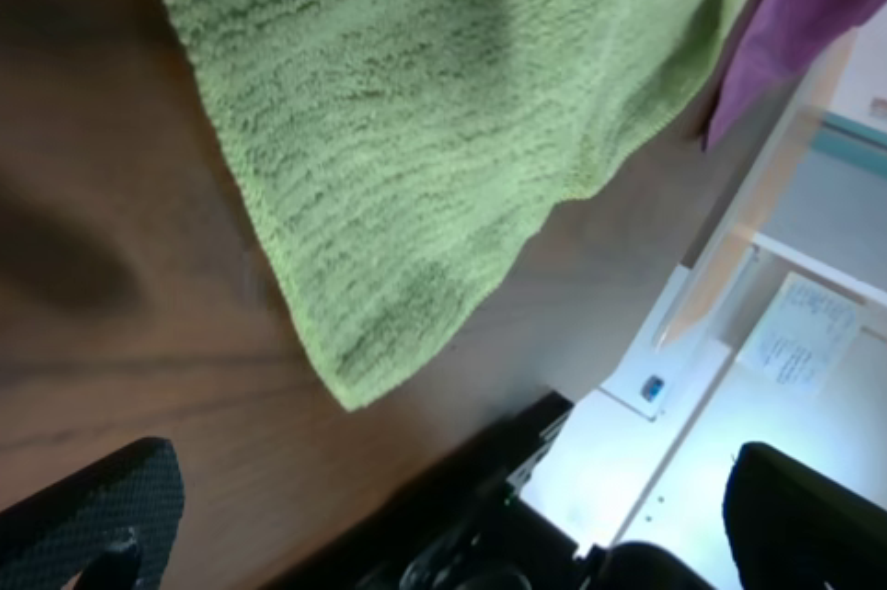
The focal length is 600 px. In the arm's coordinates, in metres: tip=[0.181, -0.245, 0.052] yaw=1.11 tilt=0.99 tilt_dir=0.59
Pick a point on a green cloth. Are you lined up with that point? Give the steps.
Green cloth: at (446, 67)
Spot straight below the gripper: (181, 271)
Error right in the picture ≈ 0.076 m
Error up in the picture ≈ 0.013 m
Picture right, in the arm's axes = (cos(yaw), sin(yaw)) = (cos(1.11), sin(1.11)) = (0.445, 0.896)
Picture up, in the arm's axes = (-sin(yaw), cos(yaw)) = (-0.896, 0.445)
Move = error right × picture right + error up × picture up = 0.076 × (0.445, 0.896) + 0.013 × (-0.896, 0.445) = (0.022, 0.074) m
Goal = tip + move = (0.181, -0.245) + (0.022, 0.074) = (0.203, -0.171) m
Distance to move = √(0.022² + 0.074²) = 0.077 m
Lined up (within 0.02 m)? 0.077 ≥ 0.02, so no
